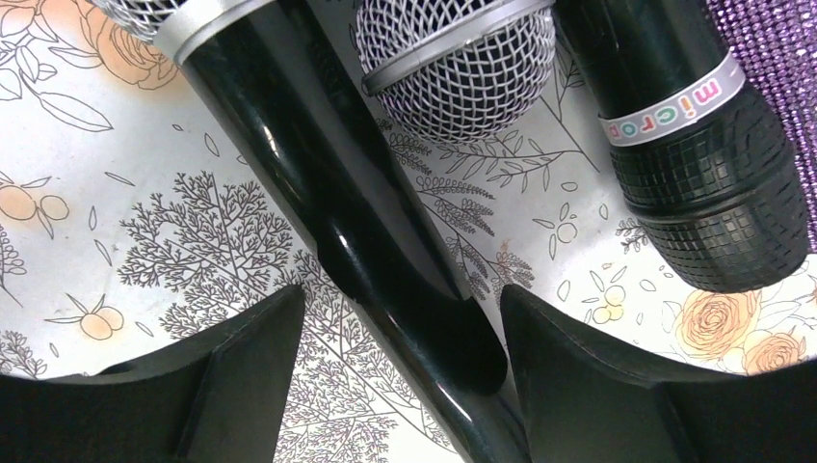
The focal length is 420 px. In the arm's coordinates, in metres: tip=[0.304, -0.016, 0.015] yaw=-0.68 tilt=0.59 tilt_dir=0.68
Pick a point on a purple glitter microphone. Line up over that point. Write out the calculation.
Purple glitter microphone: at (780, 58)
Where the gripper would land: (404, 288)
Gap right in the picture ≈ 0.103 m
Gap up in the picture ≈ 0.075 m
Picture right, in the arm's axes = (cos(yaw), sin(yaw)) = (cos(-0.68), sin(-0.68)) = (0.778, -0.629)
Picture up, in the arm's axes = (-sin(yaw), cos(yaw)) = (0.629, 0.778)
Move = gap right * picture right + gap up * picture up = 0.103 * (0.778, -0.629) + 0.075 * (0.629, 0.778) = (0.127, -0.006) m
Target = tip + move = (0.304, -0.016) + (0.127, -0.006) = (0.431, -0.022) m
Length of the move = sqrt(0.127^2 + (-0.006)^2) = 0.127 m
Lined up before moving (within 0.02 m)? 0.127 >= 0.02, so no
